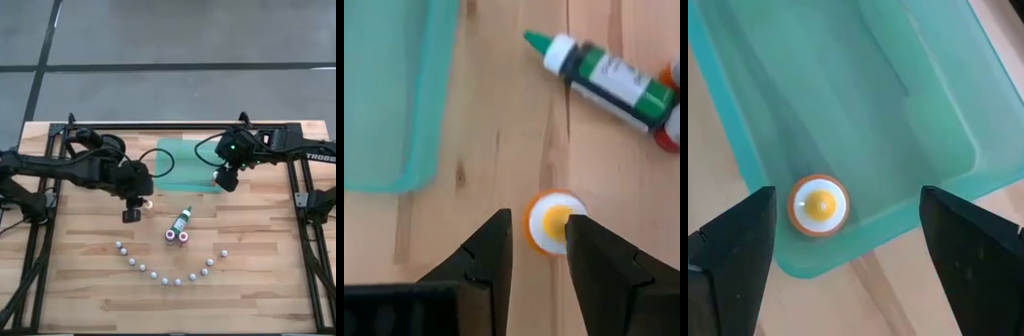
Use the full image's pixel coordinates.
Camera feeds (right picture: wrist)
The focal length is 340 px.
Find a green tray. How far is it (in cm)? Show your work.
Position in the image: (950, 98)
Opposite edges: (723, 124), (978, 20)
Apparent size = √((978 - 723)² + (124 - 20)²) = 275 px
Real size ≈ 23.9 cm
Distance = focal length · real size / apparent size = 340 · 23.9 / 275 = 29.5 cm
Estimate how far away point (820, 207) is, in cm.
16.5
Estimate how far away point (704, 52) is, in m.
0.280
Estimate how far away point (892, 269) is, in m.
0.261
